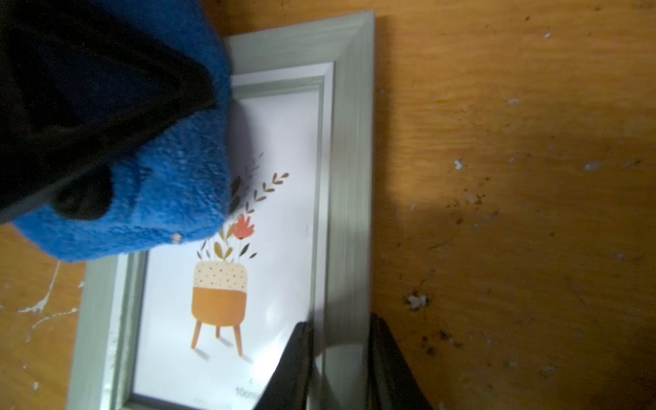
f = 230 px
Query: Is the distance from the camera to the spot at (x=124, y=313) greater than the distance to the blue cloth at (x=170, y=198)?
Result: Yes
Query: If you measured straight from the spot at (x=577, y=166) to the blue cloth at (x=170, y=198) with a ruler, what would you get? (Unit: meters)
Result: Approximately 0.156 meters
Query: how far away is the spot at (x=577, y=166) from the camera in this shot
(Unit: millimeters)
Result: Approximately 89 millimeters
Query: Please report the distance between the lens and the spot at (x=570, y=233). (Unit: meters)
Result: Approximately 0.087 meters
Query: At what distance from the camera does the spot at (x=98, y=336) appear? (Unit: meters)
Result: Approximately 0.115 meters
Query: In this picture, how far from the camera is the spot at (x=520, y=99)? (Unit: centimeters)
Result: Approximately 9.6 centimeters
